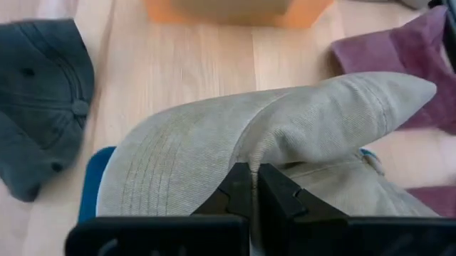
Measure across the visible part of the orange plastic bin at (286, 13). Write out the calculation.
True span: about 22.6 cm
Edge pixels: (149, 13), (320, 13)
Span in the image = 320 - 149 = 171 px
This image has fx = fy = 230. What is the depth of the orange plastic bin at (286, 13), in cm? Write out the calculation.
Distance = focal length * true span / span in the image = 230 * 22.6 / 171 = 30.4 cm
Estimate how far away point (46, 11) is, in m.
0.29
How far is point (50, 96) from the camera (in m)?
0.25
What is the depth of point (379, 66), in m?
0.27
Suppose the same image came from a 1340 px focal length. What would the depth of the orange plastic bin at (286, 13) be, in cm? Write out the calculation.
Distance = focal length * true span / span in the image = 1340 * 22.6 / 171 = 177.1 cm
